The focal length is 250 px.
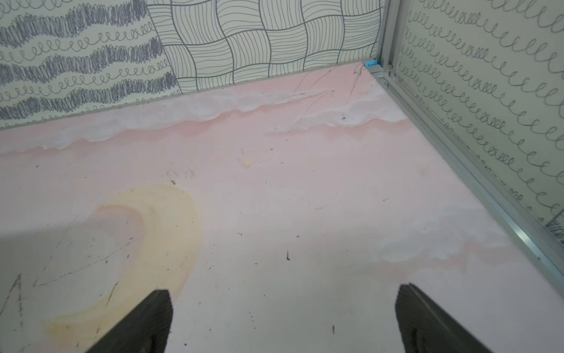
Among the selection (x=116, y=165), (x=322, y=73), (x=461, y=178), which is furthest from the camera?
(x=322, y=73)

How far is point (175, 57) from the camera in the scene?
0.410 meters

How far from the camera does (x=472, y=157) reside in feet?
1.071

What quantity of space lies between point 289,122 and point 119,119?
0.276 meters

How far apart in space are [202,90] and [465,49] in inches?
16.32

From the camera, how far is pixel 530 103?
0.248 metres

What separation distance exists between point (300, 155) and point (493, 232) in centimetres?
19.5

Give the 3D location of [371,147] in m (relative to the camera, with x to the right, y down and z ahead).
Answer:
(0.108, -0.034, 0.298)

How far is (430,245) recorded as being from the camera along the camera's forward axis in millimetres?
218

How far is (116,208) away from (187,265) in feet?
0.391

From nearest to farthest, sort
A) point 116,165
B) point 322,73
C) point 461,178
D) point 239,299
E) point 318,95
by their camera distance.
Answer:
point 239,299 < point 461,178 < point 116,165 < point 318,95 < point 322,73

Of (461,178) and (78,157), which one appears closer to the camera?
(461,178)

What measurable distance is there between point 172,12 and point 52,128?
0.263m

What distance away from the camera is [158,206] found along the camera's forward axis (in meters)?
0.274

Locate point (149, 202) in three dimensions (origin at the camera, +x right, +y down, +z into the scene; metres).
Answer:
(-0.150, 0.026, 0.280)

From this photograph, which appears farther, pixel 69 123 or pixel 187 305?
pixel 69 123

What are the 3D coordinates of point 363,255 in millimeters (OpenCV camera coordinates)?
(70, 63, 219)

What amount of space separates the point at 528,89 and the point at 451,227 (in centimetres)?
16.0

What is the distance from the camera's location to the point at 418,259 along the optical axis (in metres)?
0.212

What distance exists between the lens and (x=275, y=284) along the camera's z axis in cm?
21.1

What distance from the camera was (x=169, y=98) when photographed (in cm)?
41.5

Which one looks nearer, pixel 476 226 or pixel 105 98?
pixel 476 226

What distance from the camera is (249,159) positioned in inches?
12.10
